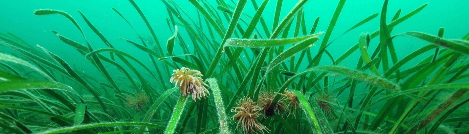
Query: Please report the distance between the lens and the curved grass blade seen at (266, 41).
Result: Relative to the camera, the curved grass blade seen at (266, 41) sits at a depth of 8.2 inches.
